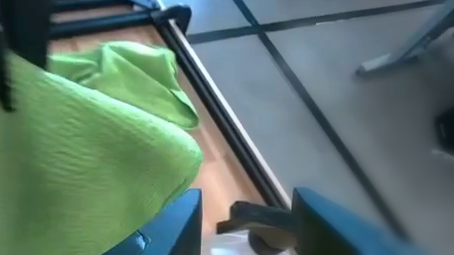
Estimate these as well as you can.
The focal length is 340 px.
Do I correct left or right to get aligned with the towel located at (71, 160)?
Left

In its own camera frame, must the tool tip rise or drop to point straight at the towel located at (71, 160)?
Up

